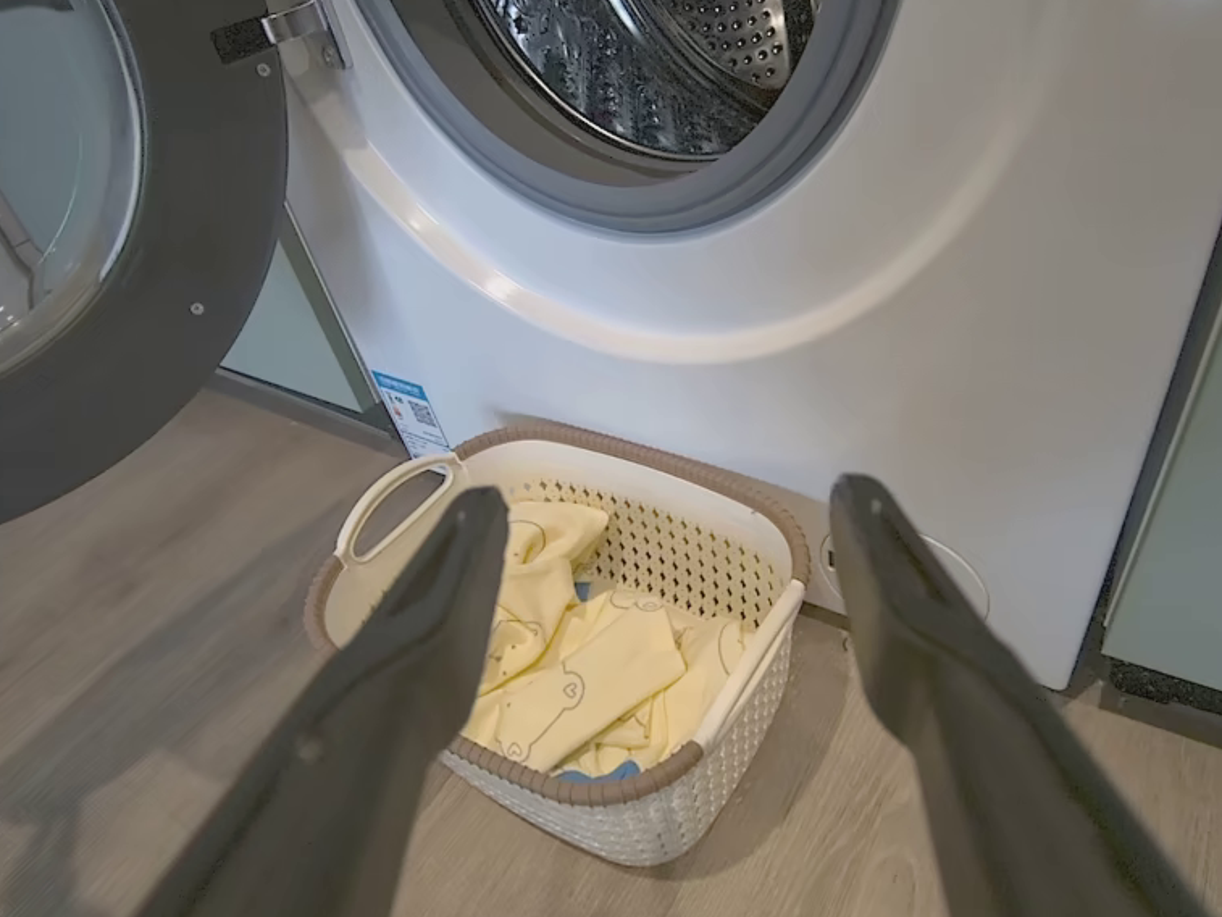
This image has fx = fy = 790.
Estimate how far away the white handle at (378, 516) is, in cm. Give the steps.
Physical size: about 10.3 cm
Edge pixels: (336, 551), (452, 456)
Size in the image = sqrt((452 - 336)^2 + (551 - 456)^2) = 150 px
Depth = focal length * physical size / size in the image = 790 * 10.3 / 150 = 54.2 cm
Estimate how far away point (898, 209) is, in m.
0.366
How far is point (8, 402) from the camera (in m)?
0.419
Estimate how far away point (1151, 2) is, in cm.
25.7
